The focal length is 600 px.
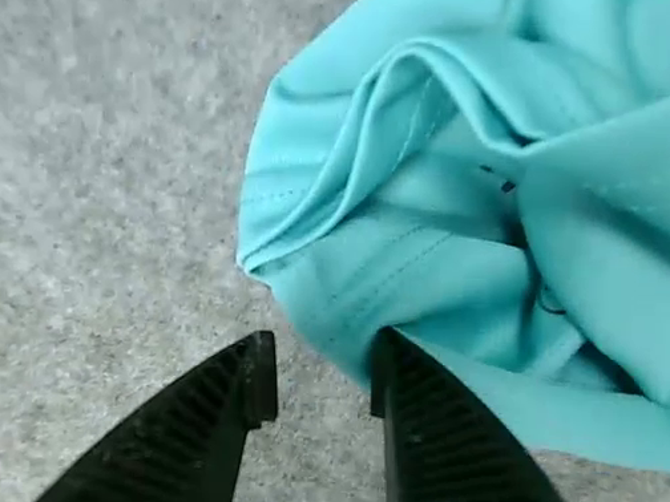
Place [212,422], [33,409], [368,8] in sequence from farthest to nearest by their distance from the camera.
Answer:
[33,409] > [368,8] > [212,422]

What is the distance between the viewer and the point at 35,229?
0.477ft

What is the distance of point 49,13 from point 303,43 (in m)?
0.055

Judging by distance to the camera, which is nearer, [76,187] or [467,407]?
[467,407]

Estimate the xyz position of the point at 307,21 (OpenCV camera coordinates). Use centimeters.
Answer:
(-0.6, -5.1, 13.4)

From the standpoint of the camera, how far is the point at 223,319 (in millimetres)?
161

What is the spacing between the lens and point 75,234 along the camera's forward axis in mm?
147

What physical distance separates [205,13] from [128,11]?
17mm

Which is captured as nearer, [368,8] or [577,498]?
[368,8]

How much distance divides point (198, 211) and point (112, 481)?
2.99 inches

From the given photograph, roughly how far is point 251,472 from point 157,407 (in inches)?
3.55

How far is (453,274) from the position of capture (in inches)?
5.42

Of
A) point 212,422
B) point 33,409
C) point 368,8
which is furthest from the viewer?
point 33,409

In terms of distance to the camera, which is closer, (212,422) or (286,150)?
(212,422)

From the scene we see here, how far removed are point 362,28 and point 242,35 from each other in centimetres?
2.7

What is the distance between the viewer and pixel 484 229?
0.141 metres

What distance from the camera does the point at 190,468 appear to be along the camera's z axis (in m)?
0.090

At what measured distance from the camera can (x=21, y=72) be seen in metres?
0.131

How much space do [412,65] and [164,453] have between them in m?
0.085

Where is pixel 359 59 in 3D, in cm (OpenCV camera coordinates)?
(0.5, -4.0, 12.8)

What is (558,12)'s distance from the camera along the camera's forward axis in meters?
0.129

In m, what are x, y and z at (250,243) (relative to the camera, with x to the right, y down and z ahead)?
(-0.019, -0.002, 0.137)

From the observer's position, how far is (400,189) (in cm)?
13.8
